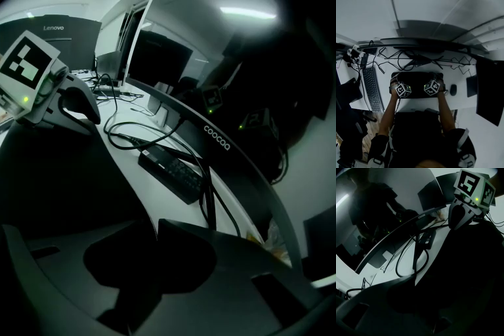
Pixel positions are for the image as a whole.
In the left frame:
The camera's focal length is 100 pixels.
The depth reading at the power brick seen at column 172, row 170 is 0.169 metres.
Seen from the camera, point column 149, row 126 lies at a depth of 0.270 metres.
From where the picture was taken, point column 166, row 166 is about 0.167 metres away.
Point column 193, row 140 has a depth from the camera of 0.269 metres.
